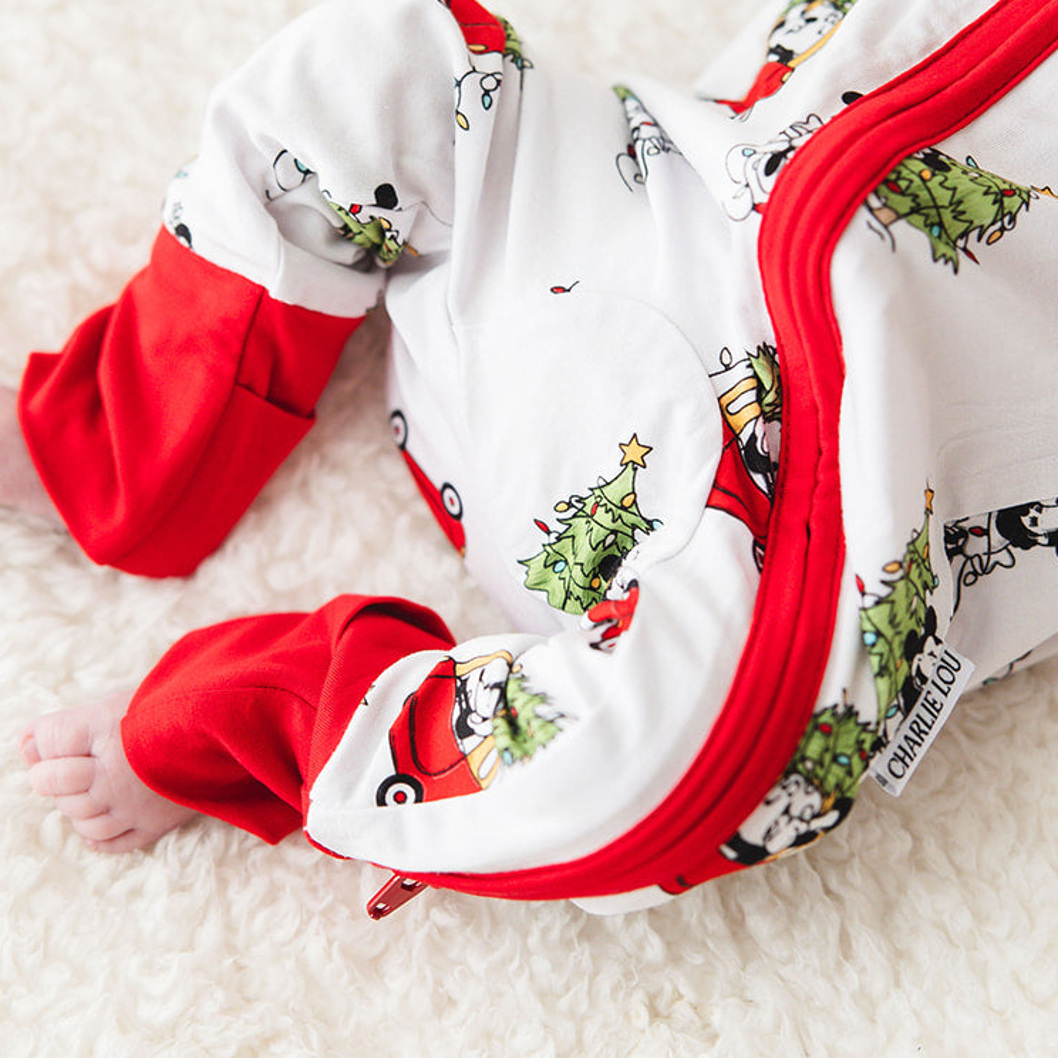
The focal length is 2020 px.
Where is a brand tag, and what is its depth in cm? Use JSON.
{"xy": [920, 721], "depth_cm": 38.2}
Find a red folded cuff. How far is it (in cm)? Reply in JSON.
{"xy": [172, 407], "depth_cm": 41.8}
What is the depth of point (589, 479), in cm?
39.4
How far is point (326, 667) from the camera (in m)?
0.394
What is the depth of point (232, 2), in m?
0.474
